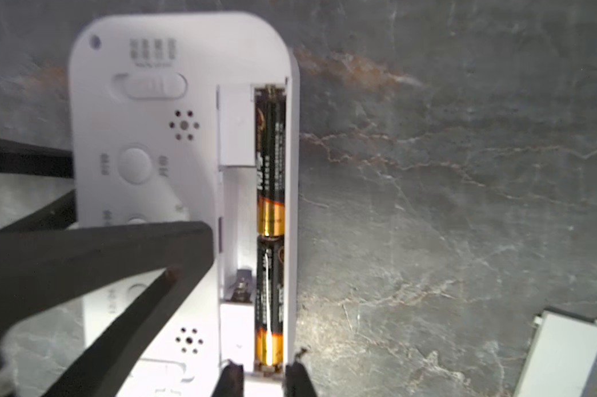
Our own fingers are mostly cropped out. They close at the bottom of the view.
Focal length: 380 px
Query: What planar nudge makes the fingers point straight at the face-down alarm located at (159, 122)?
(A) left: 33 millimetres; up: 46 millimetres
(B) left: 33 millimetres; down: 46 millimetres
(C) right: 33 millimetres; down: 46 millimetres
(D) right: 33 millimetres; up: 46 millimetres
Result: A
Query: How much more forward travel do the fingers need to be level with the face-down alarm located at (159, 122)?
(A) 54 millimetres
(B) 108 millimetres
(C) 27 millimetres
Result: A
